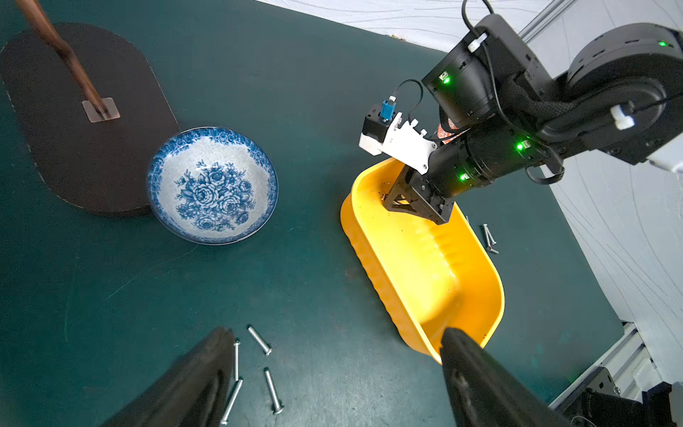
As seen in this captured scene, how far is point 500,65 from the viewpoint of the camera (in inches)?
7.20

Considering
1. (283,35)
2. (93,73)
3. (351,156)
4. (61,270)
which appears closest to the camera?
(61,270)

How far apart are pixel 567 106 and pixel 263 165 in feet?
0.883

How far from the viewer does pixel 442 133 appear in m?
0.275

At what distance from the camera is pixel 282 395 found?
0.243m

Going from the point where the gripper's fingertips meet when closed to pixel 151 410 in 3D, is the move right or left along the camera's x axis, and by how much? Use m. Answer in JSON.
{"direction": "left", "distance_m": 0.046}

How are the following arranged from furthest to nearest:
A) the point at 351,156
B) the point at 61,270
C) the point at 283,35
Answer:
the point at 283,35 > the point at 351,156 > the point at 61,270

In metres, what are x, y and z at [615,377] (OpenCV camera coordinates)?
(0.542, 0.312, 0.466)

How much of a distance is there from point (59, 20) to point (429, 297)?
56.8cm

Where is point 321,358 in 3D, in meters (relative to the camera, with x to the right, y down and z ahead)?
(-0.019, 0.160, 0.269)

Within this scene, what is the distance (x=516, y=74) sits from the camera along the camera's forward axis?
18.2cm

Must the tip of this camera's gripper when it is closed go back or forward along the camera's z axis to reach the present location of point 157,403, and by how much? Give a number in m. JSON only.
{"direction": "back", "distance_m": 0.035}

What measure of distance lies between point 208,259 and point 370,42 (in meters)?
0.501

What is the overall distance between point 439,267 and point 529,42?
0.689 metres

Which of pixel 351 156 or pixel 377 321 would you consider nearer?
pixel 377 321

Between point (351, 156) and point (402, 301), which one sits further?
point (351, 156)

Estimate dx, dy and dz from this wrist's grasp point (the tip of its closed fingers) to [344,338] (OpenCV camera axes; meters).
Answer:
(0.008, 0.097, 0.192)

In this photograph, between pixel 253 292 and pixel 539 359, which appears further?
pixel 539 359

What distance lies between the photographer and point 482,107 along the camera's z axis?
20.1 centimetres

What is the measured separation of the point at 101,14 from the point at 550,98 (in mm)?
494

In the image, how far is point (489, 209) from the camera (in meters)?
0.483

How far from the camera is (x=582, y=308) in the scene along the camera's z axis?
0.501 meters

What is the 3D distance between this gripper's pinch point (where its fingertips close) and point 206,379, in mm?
47

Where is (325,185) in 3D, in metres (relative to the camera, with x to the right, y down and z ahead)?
(-0.019, -0.030, 0.347)

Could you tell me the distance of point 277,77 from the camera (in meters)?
0.376

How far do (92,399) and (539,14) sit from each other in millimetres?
1036

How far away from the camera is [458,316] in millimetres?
347
